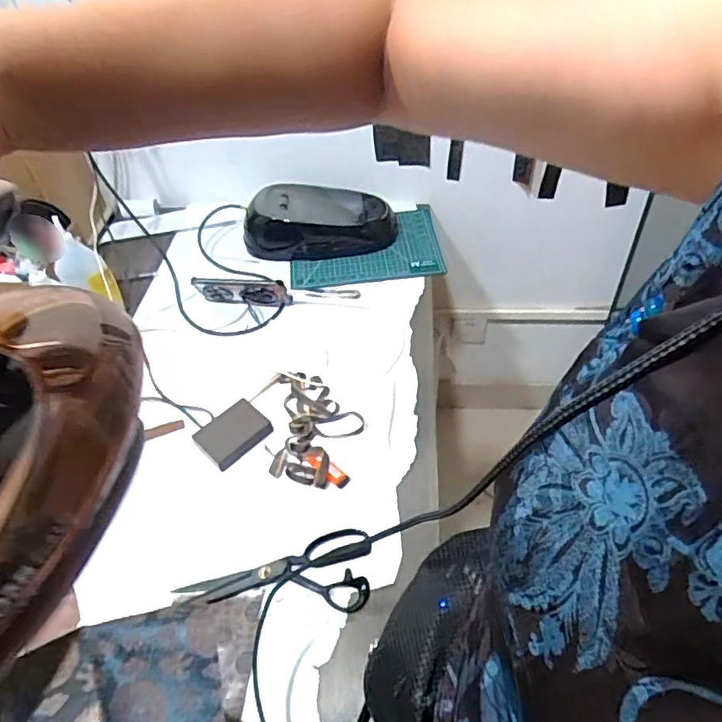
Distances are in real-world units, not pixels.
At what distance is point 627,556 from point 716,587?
40 millimetres

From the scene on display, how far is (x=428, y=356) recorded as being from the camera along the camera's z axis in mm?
916

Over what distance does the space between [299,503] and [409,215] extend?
68.4 centimetres

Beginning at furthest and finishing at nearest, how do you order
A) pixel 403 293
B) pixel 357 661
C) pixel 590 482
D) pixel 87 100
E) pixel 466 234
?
pixel 466 234
pixel 403 293
pixel 357 661
pixel 87 100
pixel 590 482

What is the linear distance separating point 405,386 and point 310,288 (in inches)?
11.63

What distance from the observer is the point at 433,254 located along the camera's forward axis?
109.1 centimetres

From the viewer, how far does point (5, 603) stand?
19.6 centimetres

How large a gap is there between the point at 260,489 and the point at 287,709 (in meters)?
0.270

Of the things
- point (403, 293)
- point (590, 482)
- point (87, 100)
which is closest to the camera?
point (590, 482)

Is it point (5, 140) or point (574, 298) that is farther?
point (574, 298)

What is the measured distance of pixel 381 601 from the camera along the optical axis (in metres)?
0.661

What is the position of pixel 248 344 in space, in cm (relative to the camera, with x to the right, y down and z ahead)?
(-19.2, -2.8, 95.0)

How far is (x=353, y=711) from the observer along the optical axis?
0.581m

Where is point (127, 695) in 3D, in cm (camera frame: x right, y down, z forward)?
(-9.4, 13.5, 22.5)

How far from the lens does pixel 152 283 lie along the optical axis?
3.550ft

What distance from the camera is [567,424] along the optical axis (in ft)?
0.712

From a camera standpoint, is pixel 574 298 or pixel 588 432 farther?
pixel 574 298

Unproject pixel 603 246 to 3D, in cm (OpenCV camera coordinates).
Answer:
(57.4, -27.1, 130.1)

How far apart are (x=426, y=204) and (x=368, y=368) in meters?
0.479

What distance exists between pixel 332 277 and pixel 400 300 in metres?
0.144

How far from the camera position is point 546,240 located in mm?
1289

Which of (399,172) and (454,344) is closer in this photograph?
(399,172)

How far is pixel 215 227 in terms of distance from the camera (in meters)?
1.175
